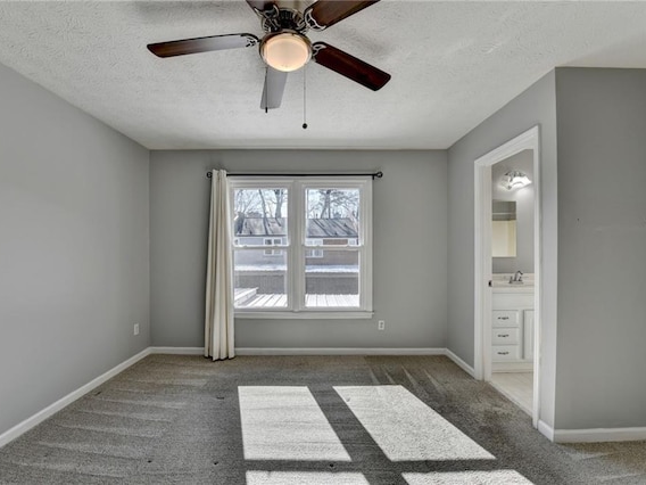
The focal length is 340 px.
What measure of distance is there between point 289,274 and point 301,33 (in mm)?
2909

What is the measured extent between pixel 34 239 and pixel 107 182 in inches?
40.5

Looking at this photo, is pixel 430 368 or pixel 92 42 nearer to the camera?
pixel 92 42

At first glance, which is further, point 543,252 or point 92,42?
point 543,252

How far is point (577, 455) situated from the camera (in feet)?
7.11

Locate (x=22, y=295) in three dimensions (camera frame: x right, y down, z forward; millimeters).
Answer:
(-2059, 362, 2237)

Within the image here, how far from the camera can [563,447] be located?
2248mm

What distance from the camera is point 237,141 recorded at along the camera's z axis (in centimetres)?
372

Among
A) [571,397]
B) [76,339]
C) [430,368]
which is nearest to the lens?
[571,397]

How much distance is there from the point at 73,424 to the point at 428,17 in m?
3.47

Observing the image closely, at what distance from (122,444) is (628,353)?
11.2 feet

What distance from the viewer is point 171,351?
397 cm

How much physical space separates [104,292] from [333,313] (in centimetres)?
241

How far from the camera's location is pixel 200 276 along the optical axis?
400cm

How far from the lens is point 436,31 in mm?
1862

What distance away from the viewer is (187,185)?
398 cm

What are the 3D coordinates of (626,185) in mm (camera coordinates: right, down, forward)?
(1999, -379, 2317)

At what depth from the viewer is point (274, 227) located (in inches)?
160

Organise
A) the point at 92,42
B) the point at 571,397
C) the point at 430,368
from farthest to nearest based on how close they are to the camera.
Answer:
the point at 430,368
the point at 571,397
the point at 92,42

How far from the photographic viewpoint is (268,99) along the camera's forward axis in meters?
2.16

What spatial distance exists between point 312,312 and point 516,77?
2.96 metres

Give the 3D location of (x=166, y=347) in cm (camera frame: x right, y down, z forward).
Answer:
(-188, 126, 398)

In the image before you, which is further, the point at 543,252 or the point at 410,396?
the point at 410,396
